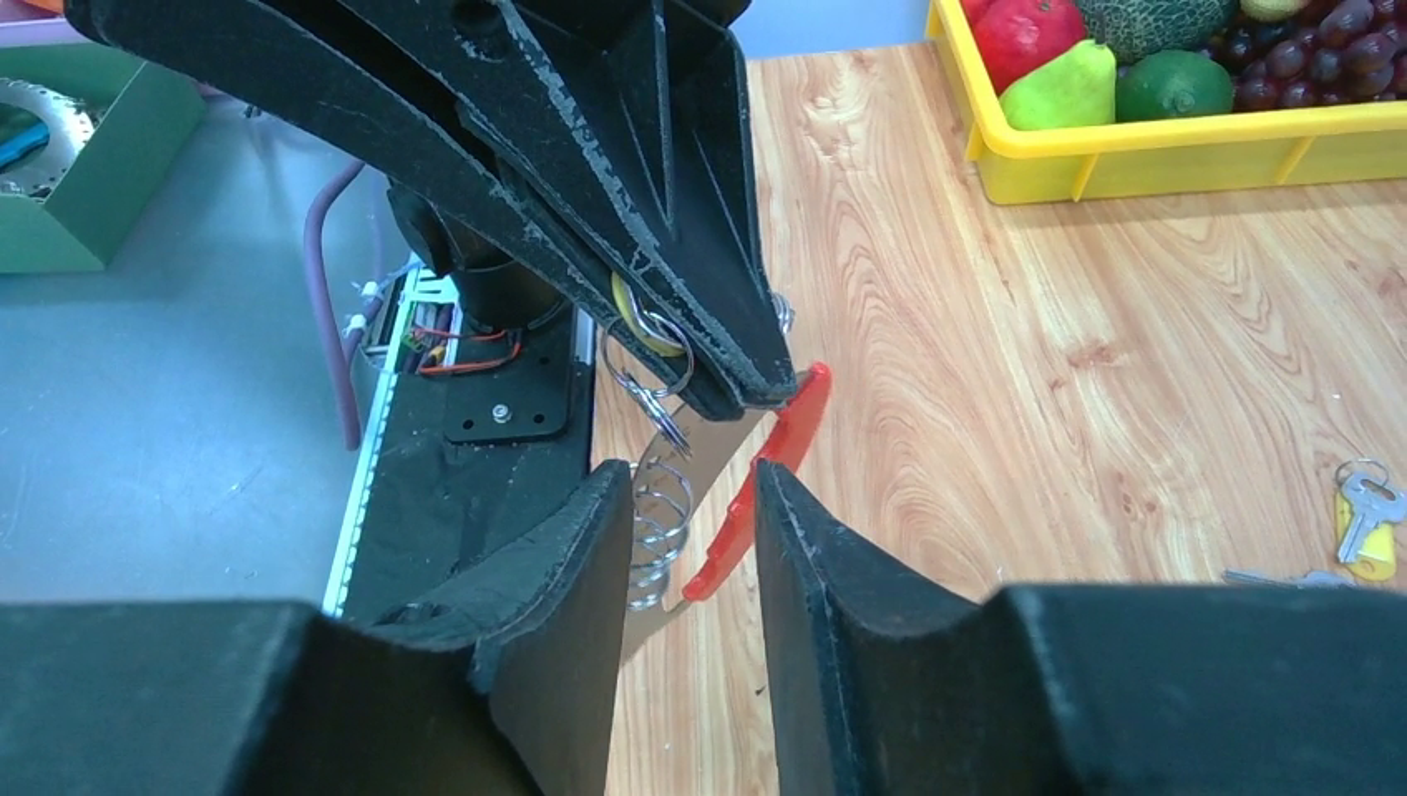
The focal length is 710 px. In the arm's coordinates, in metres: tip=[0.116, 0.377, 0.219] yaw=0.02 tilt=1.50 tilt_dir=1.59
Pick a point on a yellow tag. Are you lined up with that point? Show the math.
Yellow tag: at (1369, 564)
Going straight down, the gripper lands at: (673, 504)
Offset right in the image ~ 0.298 m
Offset up in the image ~ 0.053 m, after correcting for the viewing angle (in raw pixels, the point is below the landing spot)
Image right, in the arm's axes = (cos(yaw), sin(yaw)) = (cos(0.02), sin(0.02)) = (1.000, 0.020)
Image up, in the arm's axes = (-sin(yaw), cos(yaw)) = (-0.020, 1.000)
Move = offset right * image right + offset up * image up = 0.298 * (1.000, 0.020) + 0.053 * (-0.020, 1.000) = (0.297, 0.059) m
New position = tip + move = (0.116, 0.377) + (0.297, 0.059) = (0.413, 0.436) m
Length of the move = sqrt(0.297**2 + 0.059**2) = 0.303 m
Lined up (within 0.02 m)? 0.303 >= 0.02, so no
